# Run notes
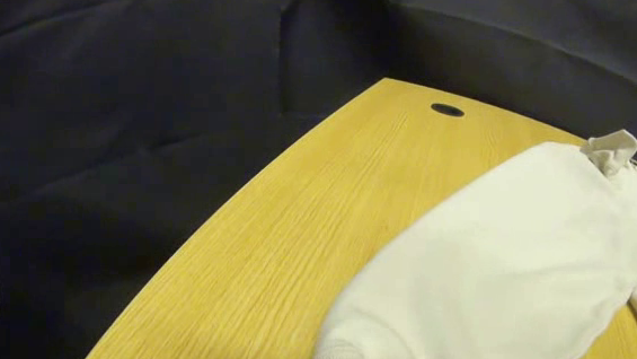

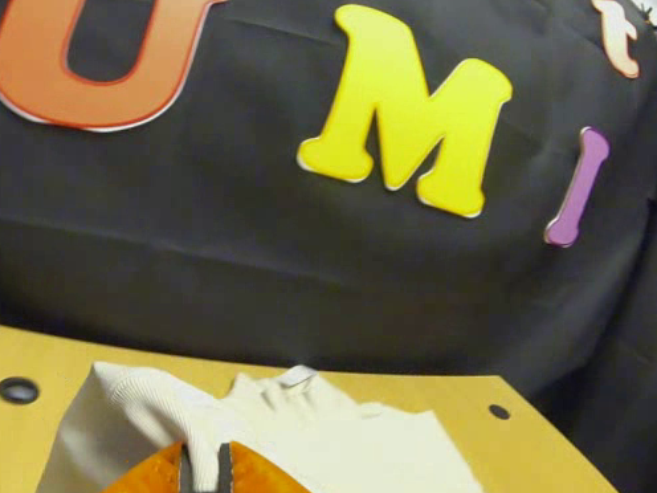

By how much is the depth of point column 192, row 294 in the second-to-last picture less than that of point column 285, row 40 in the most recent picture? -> 0.321m.
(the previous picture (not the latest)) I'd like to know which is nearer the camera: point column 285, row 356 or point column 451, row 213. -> Point column 285, row 356.
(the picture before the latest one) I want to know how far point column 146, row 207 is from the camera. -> 0.660m.
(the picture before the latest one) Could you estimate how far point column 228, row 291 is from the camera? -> 0.185m.
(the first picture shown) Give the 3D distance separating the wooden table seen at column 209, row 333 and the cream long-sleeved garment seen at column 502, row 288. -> 0.163m.
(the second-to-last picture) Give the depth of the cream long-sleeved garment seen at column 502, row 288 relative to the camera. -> 0.175m.
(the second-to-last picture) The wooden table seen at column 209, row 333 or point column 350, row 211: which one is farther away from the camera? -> Point column 350, row 211.
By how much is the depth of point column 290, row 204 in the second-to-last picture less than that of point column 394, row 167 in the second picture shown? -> 0.354m.
